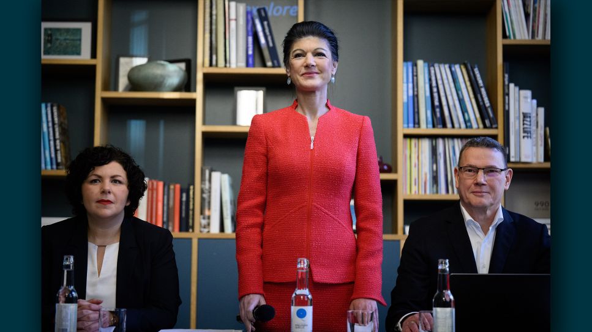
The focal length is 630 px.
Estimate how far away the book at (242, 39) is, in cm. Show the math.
Endpoints: (241, 2), (241, 67)
Real span: about 32.4 cm
Apparent span = 67 - 2 = 65 px
Distance from the camera = focal length * real span / apparent span = 630 * 32.4 / 65 = 314.0 cm
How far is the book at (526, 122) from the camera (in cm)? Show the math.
Endpoints: (525, 89), (526, 162)
Real span: about 36.2 cm
Apparent span = sqrt((526 - 525)^2 + (162 - 89)^2) = 73 px
Distance from the camera = focal length * real span / apparent span = 630 * 36.2 / 73 = 312.4 cm
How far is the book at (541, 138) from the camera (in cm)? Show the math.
Endpoints: (540, 106), (540, 162)
Real span: about 27.6 cm
Apparent span = 162 - 106 = 56 px
Distance from the camera = focal length * real span / apparent span = 630 * 27.6 / 56 = 310.5 cm
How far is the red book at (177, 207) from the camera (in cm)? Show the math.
Endpoints: (177, 183), (176, 232)
Real span: about 24.1 cm
Apparent span = sqrt((177 - 176)^2 + (232 - 183)^2) = 49 px
Distance from the camera = focal length * real span / apparent span = 630 * 24.1 / 49 = 309.9 cm
